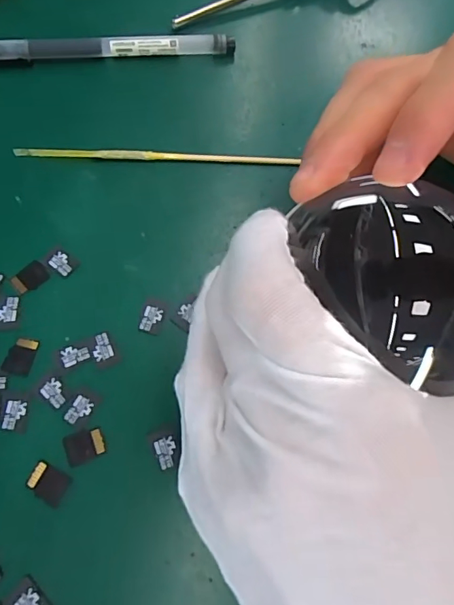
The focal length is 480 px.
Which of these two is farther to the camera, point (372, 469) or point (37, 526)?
point (37, 526)

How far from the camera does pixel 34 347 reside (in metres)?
0.20

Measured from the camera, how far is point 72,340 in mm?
203

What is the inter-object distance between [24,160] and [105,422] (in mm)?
130

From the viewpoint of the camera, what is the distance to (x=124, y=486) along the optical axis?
0.618 feet

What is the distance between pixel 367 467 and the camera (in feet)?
0.38

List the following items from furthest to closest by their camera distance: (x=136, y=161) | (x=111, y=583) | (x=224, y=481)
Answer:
(x=136, y=161)
(x=111, y=583)
(x=224, y=481)

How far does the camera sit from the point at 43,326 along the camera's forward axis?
204 millimetres

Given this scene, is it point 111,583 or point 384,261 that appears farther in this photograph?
point 111,583

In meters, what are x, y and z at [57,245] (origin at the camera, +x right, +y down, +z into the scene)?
(-0.077, -0.027, 0.215)

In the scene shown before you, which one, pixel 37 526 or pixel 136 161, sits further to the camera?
pixel 136 161

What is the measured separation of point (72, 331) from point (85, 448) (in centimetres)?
4.7

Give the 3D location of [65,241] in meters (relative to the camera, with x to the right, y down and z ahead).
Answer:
(-0.074, -0.029, 0.216)

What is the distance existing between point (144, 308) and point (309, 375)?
0.354 feet

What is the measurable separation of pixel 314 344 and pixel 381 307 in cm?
3.3

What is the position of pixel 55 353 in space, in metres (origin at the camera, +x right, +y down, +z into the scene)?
(-0.071, 0.020, 0.201)

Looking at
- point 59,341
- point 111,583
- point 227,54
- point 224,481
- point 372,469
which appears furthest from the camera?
point 227,54

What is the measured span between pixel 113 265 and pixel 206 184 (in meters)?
0.06

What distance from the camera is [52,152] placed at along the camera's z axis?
0.744 ft

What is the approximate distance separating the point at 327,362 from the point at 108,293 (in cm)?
12.0

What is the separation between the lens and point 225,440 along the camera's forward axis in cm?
14.3

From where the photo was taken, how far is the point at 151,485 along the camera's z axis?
0.19 metres

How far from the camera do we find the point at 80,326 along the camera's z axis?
20.5 cm
